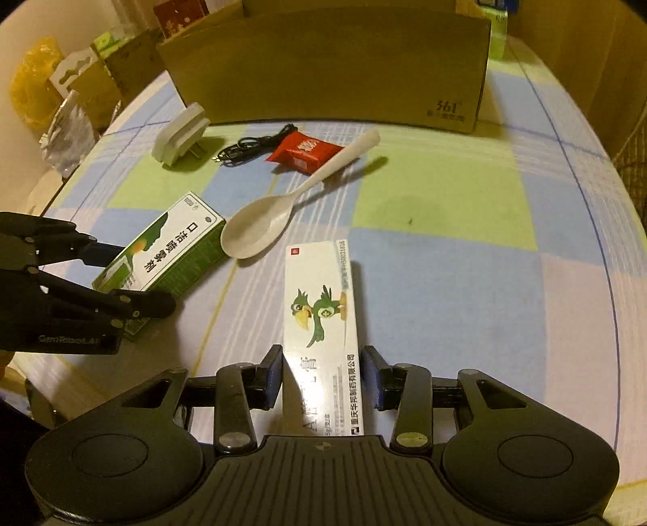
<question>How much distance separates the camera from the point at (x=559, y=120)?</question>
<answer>Around 26.2 centimetres.</answer>
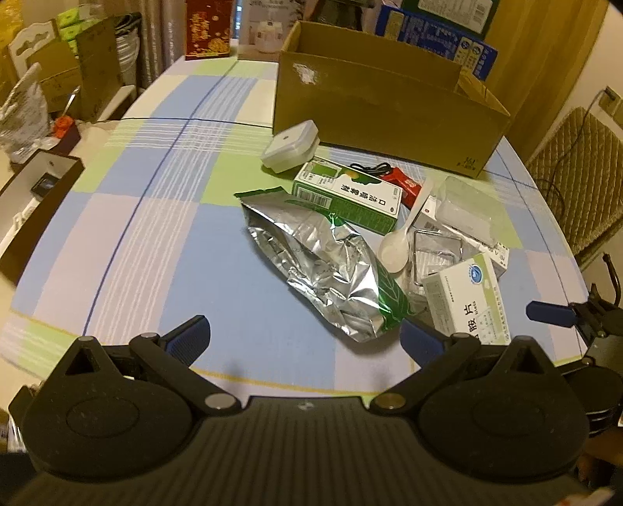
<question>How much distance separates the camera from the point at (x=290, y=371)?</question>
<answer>Around 23.2 centimetres.</answer>
